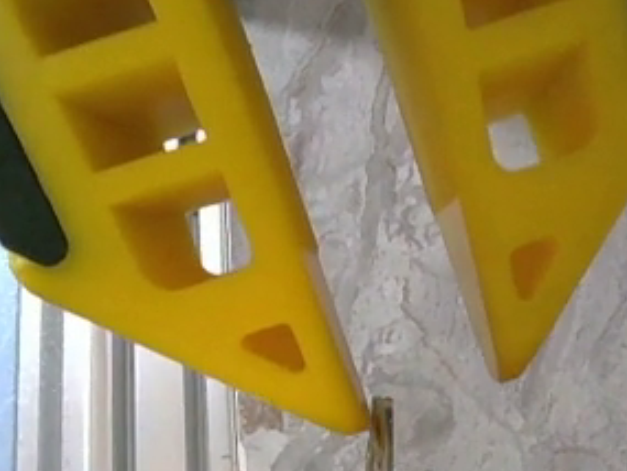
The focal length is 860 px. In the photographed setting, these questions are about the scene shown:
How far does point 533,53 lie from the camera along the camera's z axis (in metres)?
0.079

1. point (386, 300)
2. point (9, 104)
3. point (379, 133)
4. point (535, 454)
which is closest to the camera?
point (9, 104)

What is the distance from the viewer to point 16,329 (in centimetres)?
37.2

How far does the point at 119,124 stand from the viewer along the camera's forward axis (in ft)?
0.295

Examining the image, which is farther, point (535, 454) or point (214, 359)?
point (535, 454)

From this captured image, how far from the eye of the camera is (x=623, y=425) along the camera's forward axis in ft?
1.104

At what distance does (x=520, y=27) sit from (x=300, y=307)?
0.111 ft

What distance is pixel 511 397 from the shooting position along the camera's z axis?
1.129 feet

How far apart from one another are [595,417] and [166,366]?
177 mm

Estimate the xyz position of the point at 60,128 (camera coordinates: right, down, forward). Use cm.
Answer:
(-2.3, -1.0, 8.0)

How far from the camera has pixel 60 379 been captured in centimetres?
36.3

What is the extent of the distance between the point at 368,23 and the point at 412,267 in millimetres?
121

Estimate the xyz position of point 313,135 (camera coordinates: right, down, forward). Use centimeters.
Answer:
(0.0, -4.5, 38.9)

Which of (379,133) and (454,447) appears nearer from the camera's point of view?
(454,447)

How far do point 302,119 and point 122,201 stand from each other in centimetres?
31.4

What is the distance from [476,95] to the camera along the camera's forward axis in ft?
0.261

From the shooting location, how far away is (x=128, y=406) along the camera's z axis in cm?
35.7

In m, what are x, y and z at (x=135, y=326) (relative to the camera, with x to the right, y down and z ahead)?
(-0.017, 0.009, 0.086)

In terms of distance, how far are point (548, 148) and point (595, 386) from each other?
0.899 feet

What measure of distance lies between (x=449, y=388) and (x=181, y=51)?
0.945ft

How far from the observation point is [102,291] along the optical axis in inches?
3.34

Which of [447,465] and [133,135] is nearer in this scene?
[133,135]

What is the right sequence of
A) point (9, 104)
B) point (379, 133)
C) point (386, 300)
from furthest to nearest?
point (379, 133)
point (386, 300)
point (9, 104)
